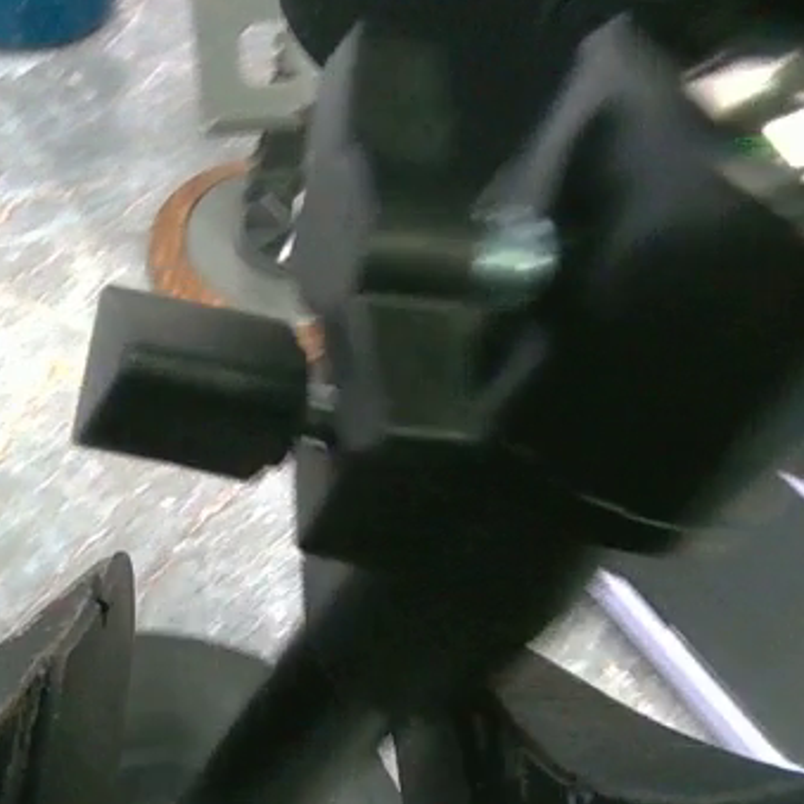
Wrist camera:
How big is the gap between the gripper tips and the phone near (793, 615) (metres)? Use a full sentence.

The phone near (793, 615) is located 0.178 metres from the end effector's fingertips.

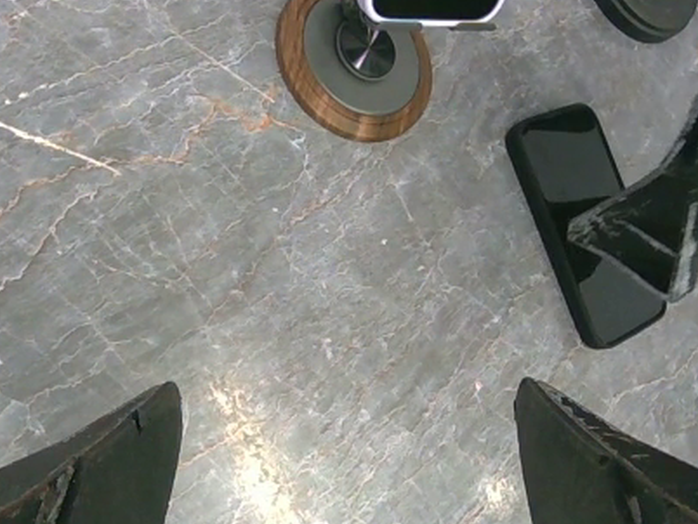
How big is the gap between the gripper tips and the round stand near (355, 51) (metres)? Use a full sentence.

The round stand near (355, 51) is located 0.261 metres from the end effector's fingertips.

